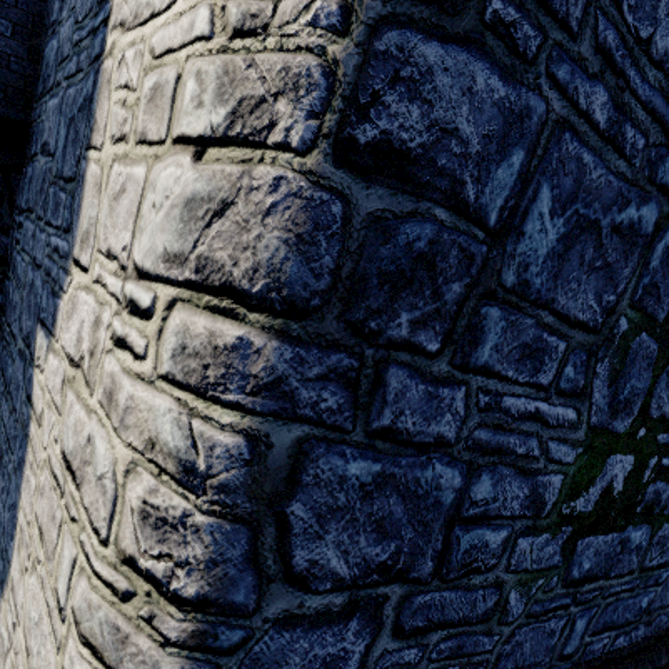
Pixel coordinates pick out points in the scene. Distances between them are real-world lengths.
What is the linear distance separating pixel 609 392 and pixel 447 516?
1047 mm

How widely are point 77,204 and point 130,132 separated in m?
0.88

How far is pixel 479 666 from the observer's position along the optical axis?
9.04ft

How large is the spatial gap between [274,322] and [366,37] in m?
0.80

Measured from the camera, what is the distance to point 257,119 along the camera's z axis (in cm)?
158

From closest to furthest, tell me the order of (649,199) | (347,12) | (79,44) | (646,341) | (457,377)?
(347,12), (457,377), (649,199), (646,341), (79,44)

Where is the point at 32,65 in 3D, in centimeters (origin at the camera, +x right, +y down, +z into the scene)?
(-262, -230, 454)

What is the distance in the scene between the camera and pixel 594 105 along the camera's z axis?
6.43ft

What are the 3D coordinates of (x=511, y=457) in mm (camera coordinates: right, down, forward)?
(732, 533, 2321)

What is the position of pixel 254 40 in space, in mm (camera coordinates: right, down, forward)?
(-241, -832, 1589)

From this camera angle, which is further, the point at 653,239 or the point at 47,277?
the point at 47,277

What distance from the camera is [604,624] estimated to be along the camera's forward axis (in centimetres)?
361

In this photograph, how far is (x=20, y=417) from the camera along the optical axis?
365 cm

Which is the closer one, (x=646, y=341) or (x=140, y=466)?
(x=140, y=466)

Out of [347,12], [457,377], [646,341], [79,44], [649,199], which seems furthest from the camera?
[79,44]

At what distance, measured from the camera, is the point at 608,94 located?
78.1 inches

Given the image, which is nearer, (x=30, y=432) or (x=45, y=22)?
(x=30, y=432)

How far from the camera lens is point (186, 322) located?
1.71 m

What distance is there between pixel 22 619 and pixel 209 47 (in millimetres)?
3278

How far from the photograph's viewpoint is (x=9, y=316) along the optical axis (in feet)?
15.3

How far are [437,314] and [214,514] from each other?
0.98 m

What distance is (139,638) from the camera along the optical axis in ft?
5.97

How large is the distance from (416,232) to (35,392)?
9.20ft
